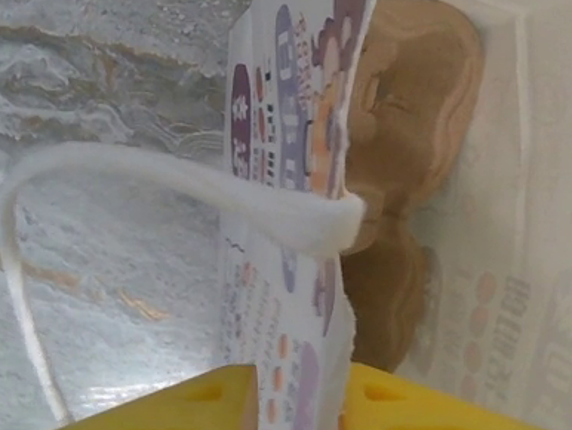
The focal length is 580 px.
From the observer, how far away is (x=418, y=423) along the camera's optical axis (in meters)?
0.072

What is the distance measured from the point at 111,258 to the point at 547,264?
0.735ft

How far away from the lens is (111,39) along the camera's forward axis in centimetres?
31.1

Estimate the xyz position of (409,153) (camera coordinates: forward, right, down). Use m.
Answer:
(0.280, 0.060, -0.030)

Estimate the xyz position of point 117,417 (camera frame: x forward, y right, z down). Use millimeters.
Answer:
(74, -21, 25)

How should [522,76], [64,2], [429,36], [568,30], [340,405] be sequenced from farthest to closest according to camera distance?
[64,2] → [429,36] → [522,76] → [568,30] → [340,405]

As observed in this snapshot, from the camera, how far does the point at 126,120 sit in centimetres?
31.9

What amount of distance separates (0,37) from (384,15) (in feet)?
0.663

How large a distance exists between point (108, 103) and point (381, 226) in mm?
162

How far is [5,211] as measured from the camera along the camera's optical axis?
314mm

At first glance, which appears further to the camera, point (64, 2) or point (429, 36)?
point (64, 2)

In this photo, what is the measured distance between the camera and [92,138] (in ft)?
1.040

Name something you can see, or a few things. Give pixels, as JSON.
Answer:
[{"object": "printed side wall", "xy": [298, 117]}, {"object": "white handle", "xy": [174, 178]}]

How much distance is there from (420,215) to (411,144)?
1.84 inches

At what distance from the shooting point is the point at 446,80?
258 millimetres

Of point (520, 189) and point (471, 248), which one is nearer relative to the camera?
point (520, 189)

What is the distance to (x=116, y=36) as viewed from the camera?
31.1cm

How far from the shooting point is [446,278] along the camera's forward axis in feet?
0.927
